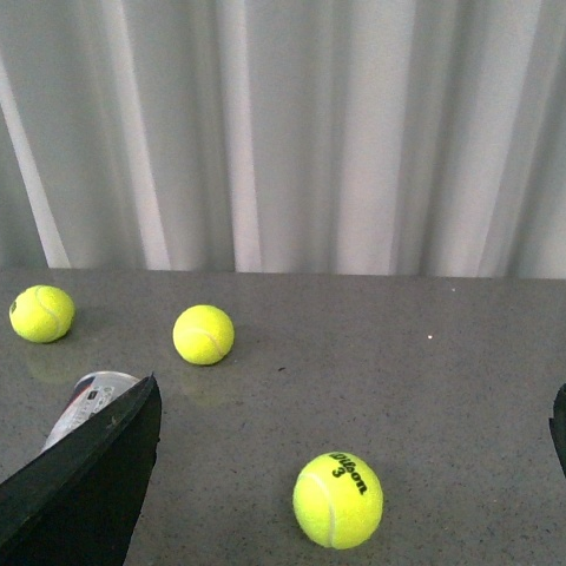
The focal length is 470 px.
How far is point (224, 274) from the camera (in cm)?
73.5
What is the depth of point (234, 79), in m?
0.594
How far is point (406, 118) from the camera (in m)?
0.622
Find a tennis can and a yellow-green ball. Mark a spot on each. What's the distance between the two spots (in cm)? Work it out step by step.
Tennis can: at (90, 400), depth ≈ 38.9 cm
Yellow-green ball: at (336, 499), depth ≈ 31.2 cm
Offset in the image plane ≈ 20.7 cm
Depth offset = 38.9 - 31.2 = 7.7 cm
Total distance = √(offset in the image plane² + depth offset²) = √(20.7² + 7.7²) = 22.1 cm
